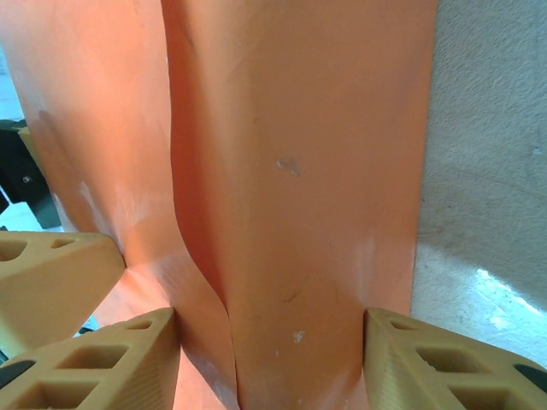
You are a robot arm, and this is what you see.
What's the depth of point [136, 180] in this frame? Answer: about 0.083m
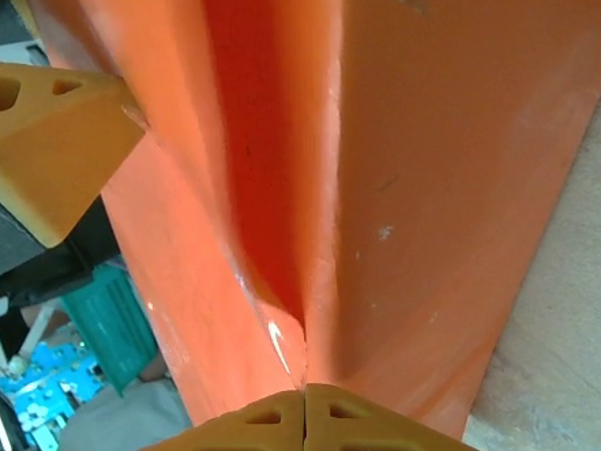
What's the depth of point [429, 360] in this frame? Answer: about 0.139m
